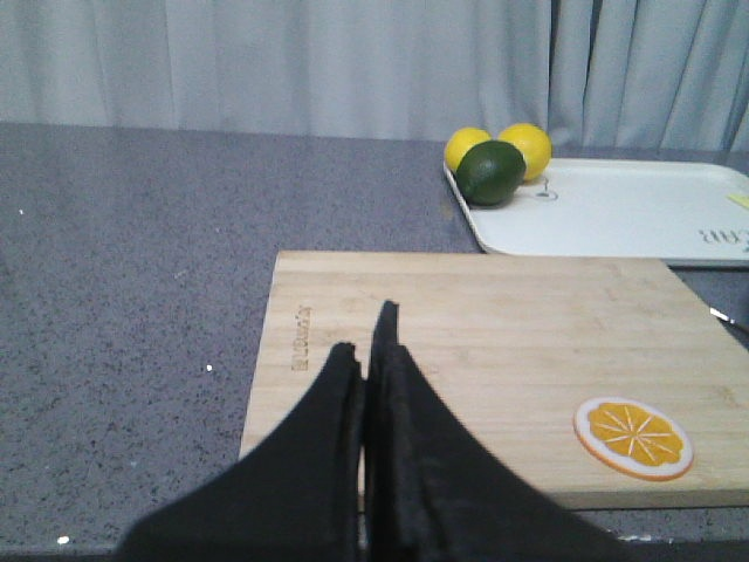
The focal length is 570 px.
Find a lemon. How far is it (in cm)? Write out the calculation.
Pixel: (529, 137)
Edge pixels: (514, 124), (544, 169)
Size in the image = sqrt((544 - 514)**2 + (169 - 124)**2) = 54 px
True size ~ 6.5 cm
Depth = focal length * true size / size in the image = 570 * 6.5 / 54 = 68.6 cm
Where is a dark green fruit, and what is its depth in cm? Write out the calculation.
Pixel: (489, 172)
Edge pixels: (455, 173), (523, 173)
Size in the image = 523 - 455 = 68 px
True size ~ 7.0 cm
Depth = focal length * true size / size in the image = 570 * 7.0 / 68 = 58.7 cm
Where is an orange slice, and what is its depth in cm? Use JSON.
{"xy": [630, 436], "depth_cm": 31.0}
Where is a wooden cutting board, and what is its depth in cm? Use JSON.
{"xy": [516, 338], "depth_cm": 38.7}
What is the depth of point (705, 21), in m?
0.777
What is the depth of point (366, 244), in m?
0.538
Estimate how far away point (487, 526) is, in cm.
6.1
